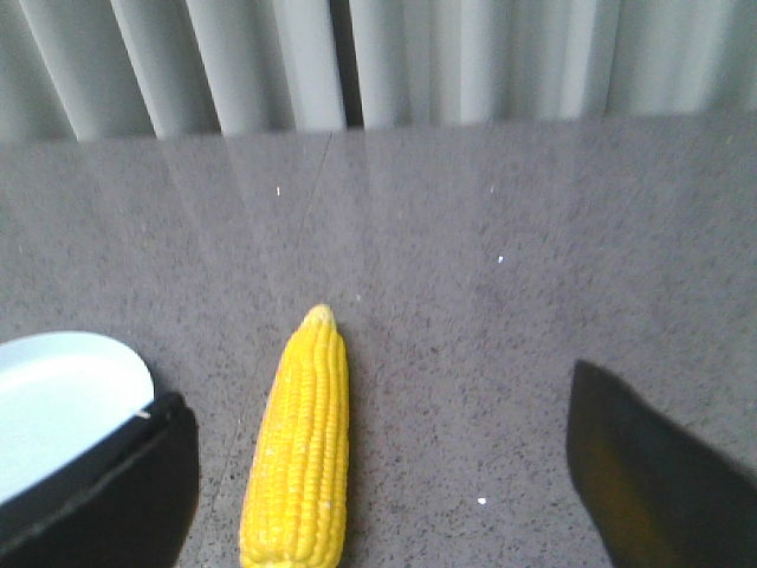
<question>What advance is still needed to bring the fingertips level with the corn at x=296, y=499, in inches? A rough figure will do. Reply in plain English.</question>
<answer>Measured along the approach axis, the fingertips are short of the corn at x=296, y=499 by 5in.</answer>
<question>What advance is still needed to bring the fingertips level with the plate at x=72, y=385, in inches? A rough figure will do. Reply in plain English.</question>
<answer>Measured along the approach axis, the fingertips are short of the plate at x=72, y=385 by 10in.</answer>
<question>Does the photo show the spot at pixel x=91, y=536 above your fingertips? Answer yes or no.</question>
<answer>No.</answer>
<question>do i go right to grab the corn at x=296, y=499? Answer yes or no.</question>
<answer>No.</answer>
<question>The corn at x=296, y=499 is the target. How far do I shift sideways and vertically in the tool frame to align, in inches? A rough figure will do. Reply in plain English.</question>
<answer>The in-plane displacement from the gripper axis to the corn at x=296, y=499 amounts to 2in left and 5in down.</answer>
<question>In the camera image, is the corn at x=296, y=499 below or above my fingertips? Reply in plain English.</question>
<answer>In the camera image, the corn at x=296, y=499 is below the fingertips.</answer>
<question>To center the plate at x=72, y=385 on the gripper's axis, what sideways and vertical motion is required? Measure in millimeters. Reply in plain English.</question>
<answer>Aligning the claw with the plate at x=72, y=385 in the gripper's frame takes 214mm left and 146mm down.</answer>
